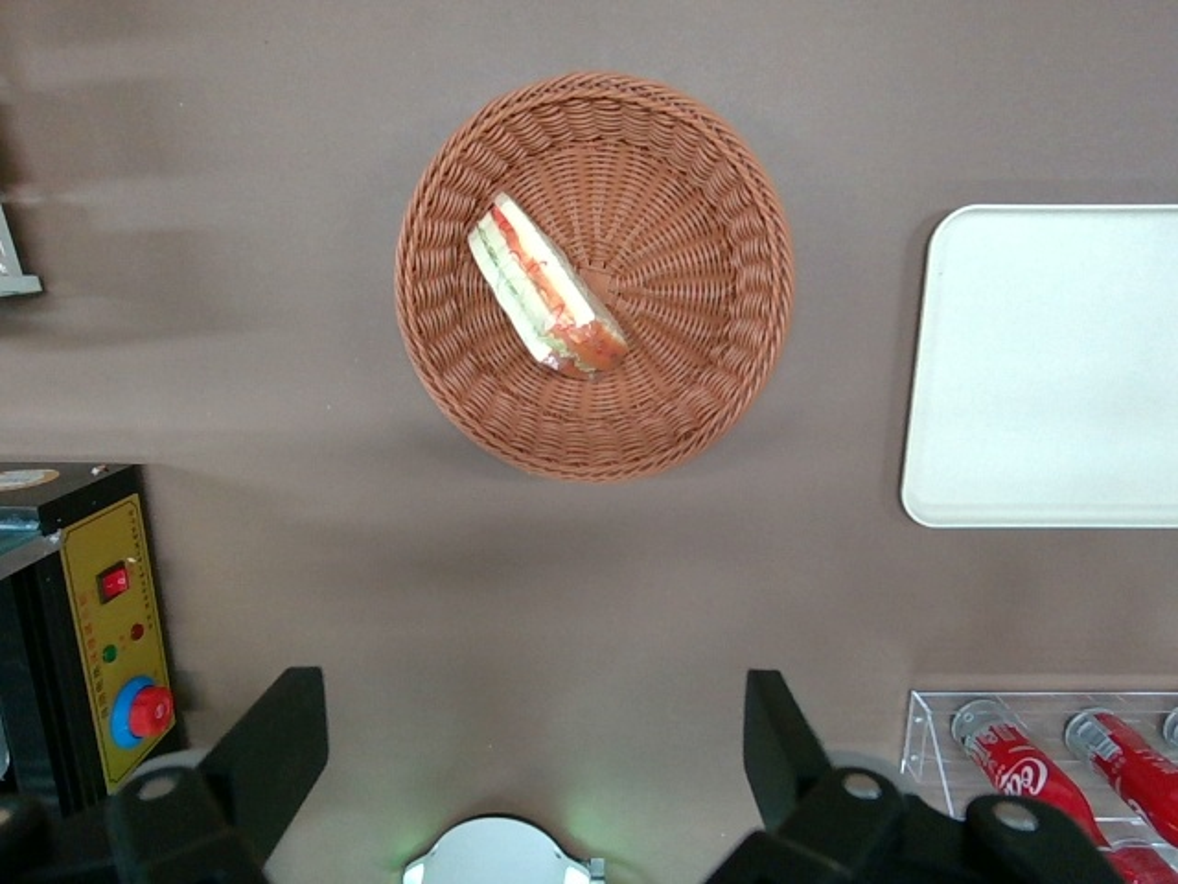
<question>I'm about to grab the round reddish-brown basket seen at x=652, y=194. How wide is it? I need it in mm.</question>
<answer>Approximately 289 millimeters</answer>
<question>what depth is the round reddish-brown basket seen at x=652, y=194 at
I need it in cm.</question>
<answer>Approximately 54.3 centimeters</answer>
